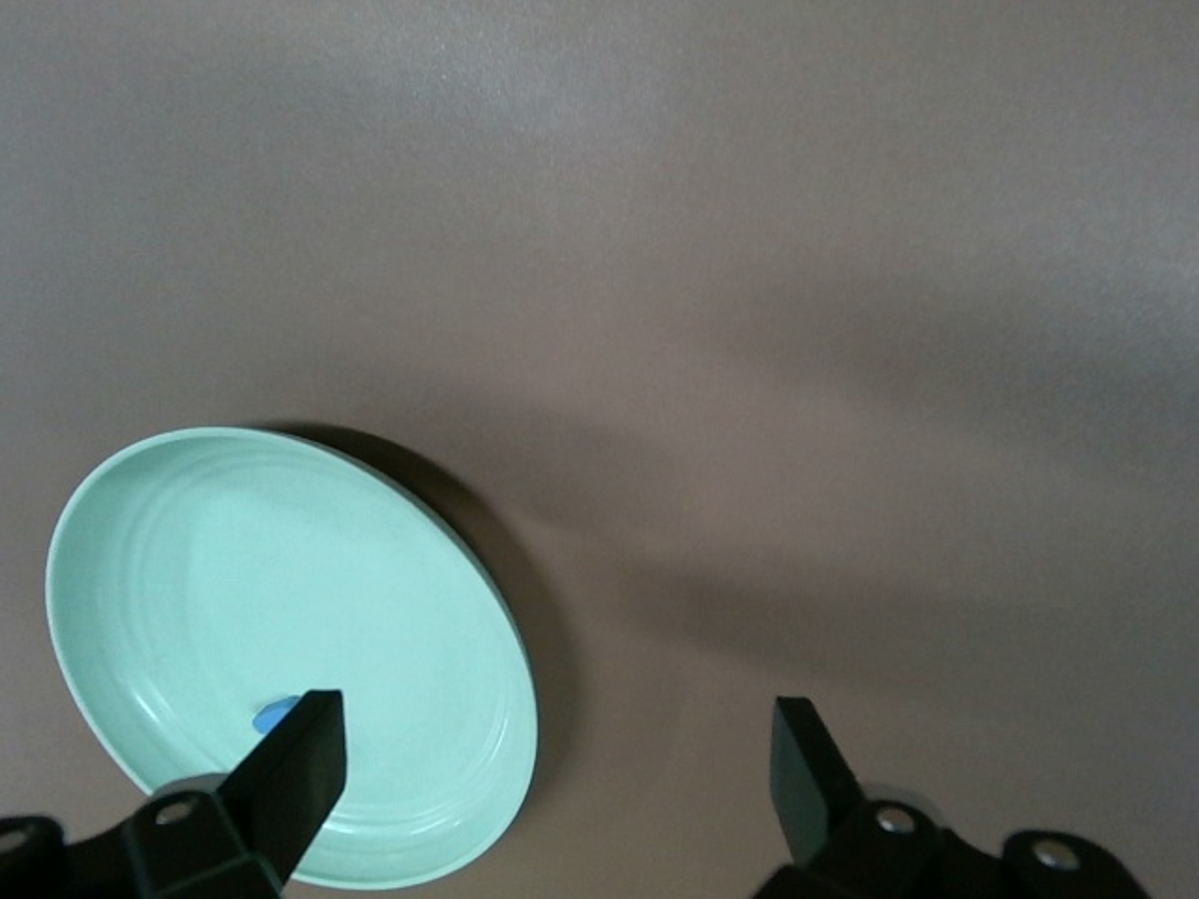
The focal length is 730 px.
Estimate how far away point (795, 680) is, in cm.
25.1
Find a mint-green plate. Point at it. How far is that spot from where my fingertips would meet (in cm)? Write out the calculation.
Where the fingertips would meet: at (559, 731), depth ~ 16.4 cm
Mint-green plate: at (238, 570), depth ~ 28.5 cm
Forward = object depth - fingertip depth = 28.5 - 16.4 = 12.1 cm
Right of the fingertips ~ -13.5 cm
Down from the fingertips ~ -1.8 cm
Total distance = sqrt(forward**2 + right**2 + down**2) = sqrt(12.1**2 + (-13.5)**2 + (-1.8)**2) = 18.2 cm
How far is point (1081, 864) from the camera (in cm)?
9.2
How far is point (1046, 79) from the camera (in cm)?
18.1
